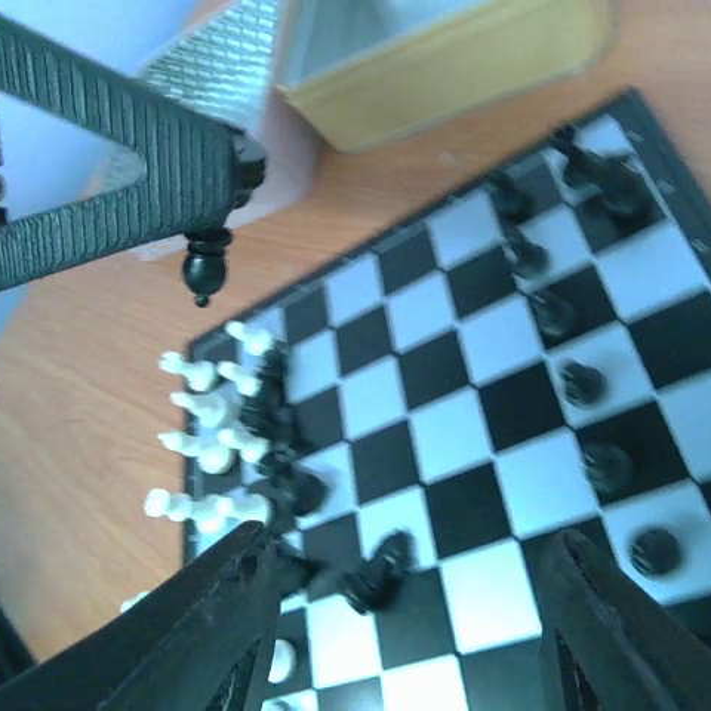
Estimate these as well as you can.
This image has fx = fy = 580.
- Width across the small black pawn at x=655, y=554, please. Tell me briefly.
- The small black pawn at x=655, y=554 measures 15 mm across.
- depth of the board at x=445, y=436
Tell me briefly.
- The z-distance from the camera to the board at x=445, y=436 is 238 mm.
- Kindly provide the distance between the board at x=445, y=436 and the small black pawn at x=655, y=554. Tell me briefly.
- Going straight from the board at x=445, y=436 to the small black pawn at x=655, y=554 covers 91 mm.
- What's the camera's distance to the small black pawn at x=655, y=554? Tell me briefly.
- From the viewpoint of this photo, the small black pawn at x=655, y=554 is 177 mm away.
